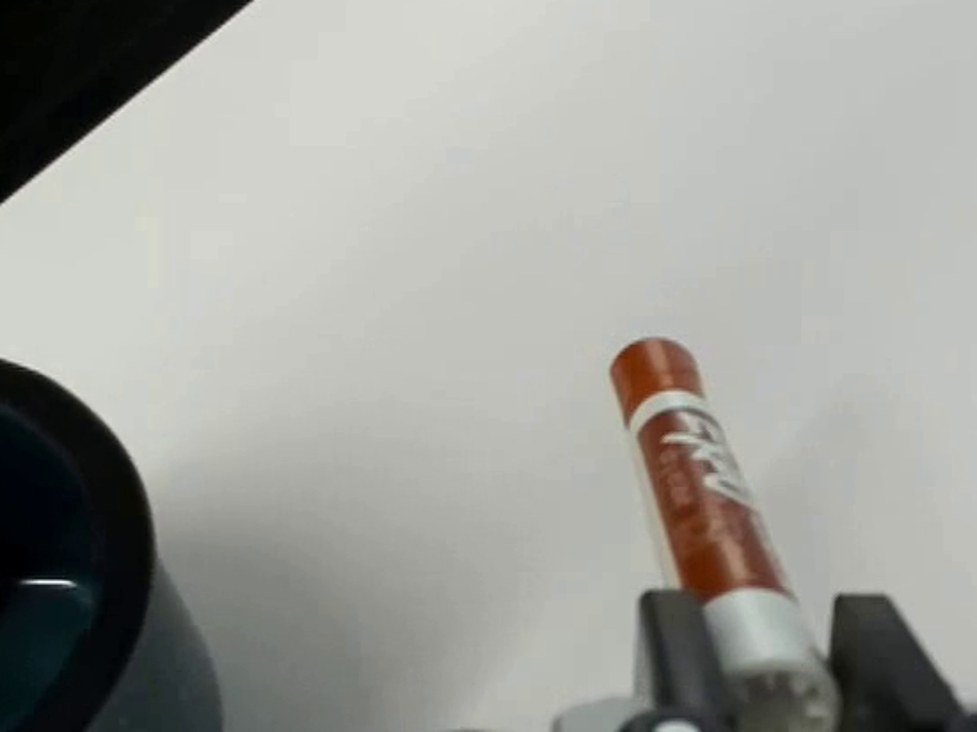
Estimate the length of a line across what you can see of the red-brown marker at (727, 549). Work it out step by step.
Physical span ≈ 1.6 cm
Opposite edges: (670, 573), (766, 534)
Apparent span = √((766 - 670)² + (573 - 534)²) = 104 px
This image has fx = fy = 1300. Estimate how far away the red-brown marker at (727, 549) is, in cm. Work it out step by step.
Distance from the camera = focal length · physical span / apparent span = 1300 · 1.6 / 104 = 20.0 cm
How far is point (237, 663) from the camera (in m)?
0.318
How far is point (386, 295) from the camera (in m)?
0.368
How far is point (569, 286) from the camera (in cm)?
37.0
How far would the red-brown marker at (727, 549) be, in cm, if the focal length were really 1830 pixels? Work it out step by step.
Distance from the camera = focal length · physical span / apparent span = 1830 · 1.6 / 104 = 28.2 cm
